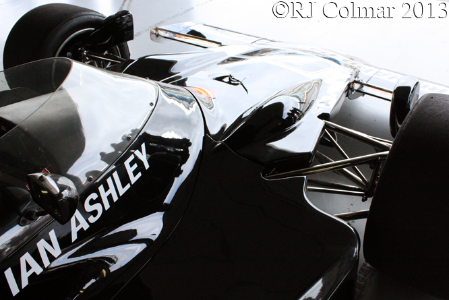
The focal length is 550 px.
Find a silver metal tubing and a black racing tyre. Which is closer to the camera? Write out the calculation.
Silver metal tubing: at (332, 166), depth ≈ 165.5 cm
Black racing tyre: at (52, 33), depth ≈ 226.8 cm
Comparison: 165.5 < 226.8
Closer to the camera: silver metal tubing
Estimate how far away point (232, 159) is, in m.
1.611
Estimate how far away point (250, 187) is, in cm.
155.7
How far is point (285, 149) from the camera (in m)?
1.637
